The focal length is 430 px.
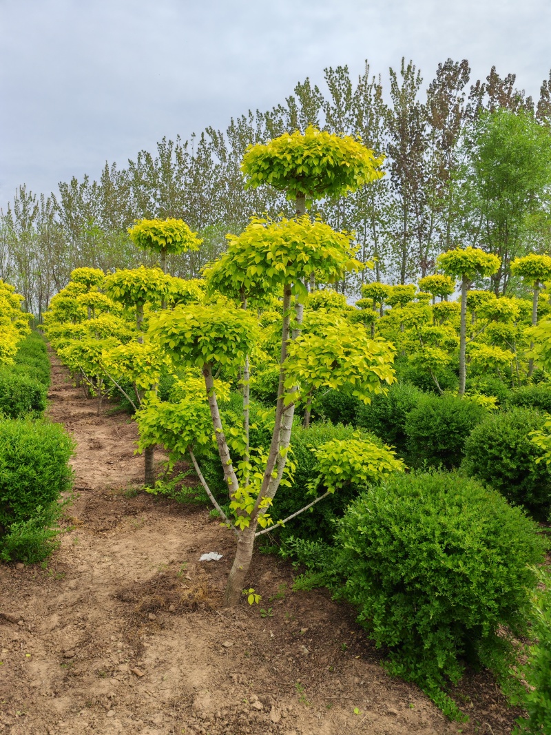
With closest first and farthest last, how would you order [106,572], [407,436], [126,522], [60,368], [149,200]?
[106,572], [126,522], [407,436], [60,368], [149,200]

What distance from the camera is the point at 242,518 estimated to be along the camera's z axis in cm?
341

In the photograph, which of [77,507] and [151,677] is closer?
[151,677]

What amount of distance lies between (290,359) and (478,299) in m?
9.63

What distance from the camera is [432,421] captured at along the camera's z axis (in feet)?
19.8

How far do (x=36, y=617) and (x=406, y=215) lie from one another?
72.5ft

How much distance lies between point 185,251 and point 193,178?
73.3 ft

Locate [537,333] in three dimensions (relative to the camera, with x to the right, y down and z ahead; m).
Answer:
(1.62, -0.21, 2.68)

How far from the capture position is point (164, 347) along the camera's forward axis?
10.8ft

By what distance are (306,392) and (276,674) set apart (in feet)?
6.00

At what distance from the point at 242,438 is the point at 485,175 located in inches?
738

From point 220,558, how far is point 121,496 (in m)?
2.15

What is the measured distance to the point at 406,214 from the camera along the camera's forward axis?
70.6 ft

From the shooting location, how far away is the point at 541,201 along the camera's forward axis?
57.6 feet

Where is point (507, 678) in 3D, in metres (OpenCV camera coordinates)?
(1.40, 1.88, 2.61)

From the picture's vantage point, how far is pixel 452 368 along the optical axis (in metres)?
11.0

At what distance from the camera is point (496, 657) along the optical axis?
258cm

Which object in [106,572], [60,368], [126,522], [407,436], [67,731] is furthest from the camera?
[60,368]

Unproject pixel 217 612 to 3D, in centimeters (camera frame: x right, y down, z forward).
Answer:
(-45, 191, 337)

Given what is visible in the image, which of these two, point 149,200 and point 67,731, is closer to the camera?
point 67,731

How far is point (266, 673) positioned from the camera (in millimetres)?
2771

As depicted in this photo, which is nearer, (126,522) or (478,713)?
(478,713)

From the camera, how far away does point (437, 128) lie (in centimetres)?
2233
